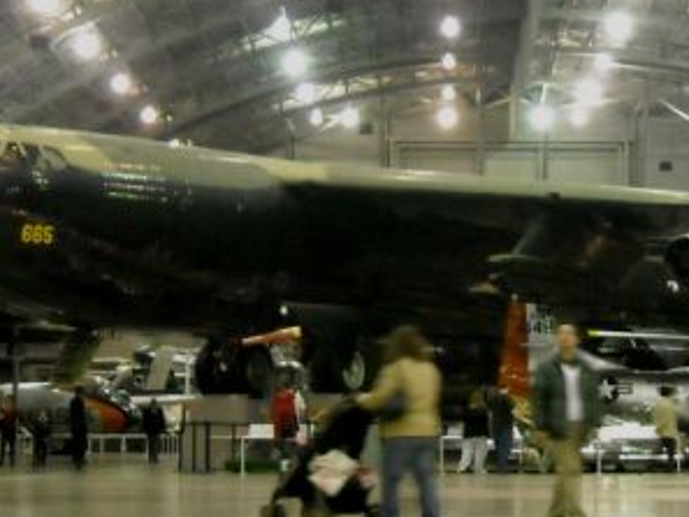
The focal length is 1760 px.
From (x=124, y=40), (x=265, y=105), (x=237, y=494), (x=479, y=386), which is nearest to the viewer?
(x=237, y=494)

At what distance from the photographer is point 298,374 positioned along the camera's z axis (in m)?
28.4

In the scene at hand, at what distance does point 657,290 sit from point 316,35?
1415 inches

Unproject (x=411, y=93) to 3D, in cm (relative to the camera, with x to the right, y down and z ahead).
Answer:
(273, -669, 7150)

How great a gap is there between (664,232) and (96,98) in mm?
38666

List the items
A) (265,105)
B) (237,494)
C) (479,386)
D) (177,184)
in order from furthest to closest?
(265,105) → (479,386) → (177,184) → (237,494)

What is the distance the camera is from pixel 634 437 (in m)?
27.4

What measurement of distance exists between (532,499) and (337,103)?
54.4m

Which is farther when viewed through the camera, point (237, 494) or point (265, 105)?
point (265, 105)

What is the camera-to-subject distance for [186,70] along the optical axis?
206ft

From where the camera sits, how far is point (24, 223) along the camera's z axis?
854 inches

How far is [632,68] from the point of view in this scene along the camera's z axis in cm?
6784

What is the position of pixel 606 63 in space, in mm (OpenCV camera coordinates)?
(10139, -7528, 67630)

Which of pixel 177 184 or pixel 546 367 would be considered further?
pixel 177 184

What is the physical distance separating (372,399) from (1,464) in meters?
19.9

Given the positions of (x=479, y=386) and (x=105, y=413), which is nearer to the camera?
(x=479, y=386)

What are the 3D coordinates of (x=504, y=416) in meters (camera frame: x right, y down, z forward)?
(2.37, 2.33, 26.18)

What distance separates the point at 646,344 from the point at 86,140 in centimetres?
1440

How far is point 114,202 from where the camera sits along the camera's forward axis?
73.3 feet

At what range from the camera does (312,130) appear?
72604mm

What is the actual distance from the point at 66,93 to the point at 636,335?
3103cm

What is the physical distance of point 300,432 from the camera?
82.4 feet

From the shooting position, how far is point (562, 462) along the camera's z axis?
13.2 m
